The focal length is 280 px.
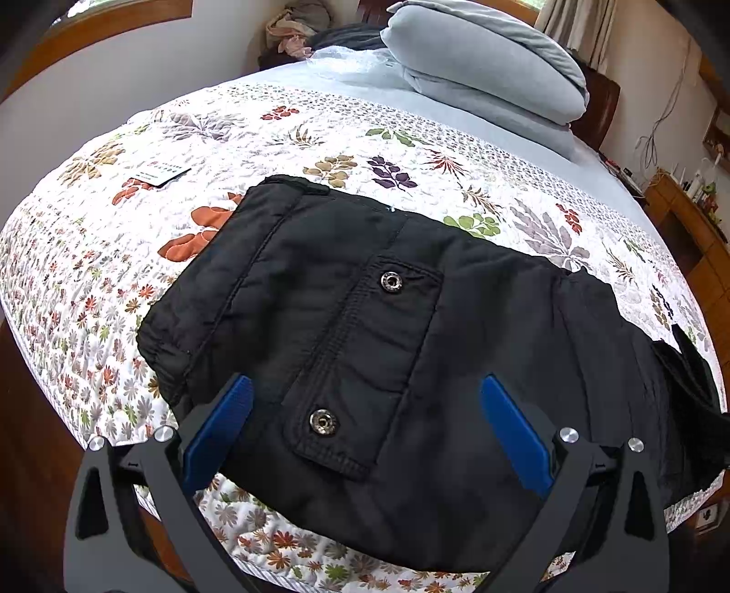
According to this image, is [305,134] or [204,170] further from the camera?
[305,134]

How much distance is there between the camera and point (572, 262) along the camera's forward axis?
13.01 inches

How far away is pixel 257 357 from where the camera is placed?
120mm

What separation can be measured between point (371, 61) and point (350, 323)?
1077mm

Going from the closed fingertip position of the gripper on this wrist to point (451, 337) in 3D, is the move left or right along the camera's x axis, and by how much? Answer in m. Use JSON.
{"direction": "right", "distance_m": 0.046}

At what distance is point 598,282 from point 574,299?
69 mm

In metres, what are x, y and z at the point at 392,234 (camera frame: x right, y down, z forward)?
(0.015, -0.042, 0.172)

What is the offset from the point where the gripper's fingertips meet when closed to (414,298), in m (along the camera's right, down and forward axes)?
(0.026, -0.036, 0.024)

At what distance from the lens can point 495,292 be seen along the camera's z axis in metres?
0.171

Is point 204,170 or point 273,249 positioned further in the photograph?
point 204,170

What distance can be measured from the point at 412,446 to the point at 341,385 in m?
0.044

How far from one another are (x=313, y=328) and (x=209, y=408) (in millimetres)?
66

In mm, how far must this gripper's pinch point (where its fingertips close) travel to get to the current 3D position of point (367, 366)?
4

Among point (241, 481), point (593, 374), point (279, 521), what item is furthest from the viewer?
point (593, 374)

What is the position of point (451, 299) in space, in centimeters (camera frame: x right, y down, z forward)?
(4.9, -0.1, 15.9)

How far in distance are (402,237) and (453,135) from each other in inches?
20.91

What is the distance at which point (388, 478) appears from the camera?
10.6 cm

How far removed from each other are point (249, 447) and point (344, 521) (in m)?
0.051

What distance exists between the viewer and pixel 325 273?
14.9 cm

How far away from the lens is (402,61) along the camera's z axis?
0.694 meters

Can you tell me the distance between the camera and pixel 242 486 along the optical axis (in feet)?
0.300

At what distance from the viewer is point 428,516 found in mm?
97

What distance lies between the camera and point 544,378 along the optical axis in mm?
147

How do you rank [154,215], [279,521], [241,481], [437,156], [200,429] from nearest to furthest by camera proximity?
[200,429] < [241,481] < [279,521] < [154,215] < [437,156]

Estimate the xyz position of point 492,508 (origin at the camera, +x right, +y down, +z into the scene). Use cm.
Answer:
(6.2, 10.3, 10.1)

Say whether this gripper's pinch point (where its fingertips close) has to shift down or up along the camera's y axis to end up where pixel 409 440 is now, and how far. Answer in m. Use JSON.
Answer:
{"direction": "down", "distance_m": 0.029}
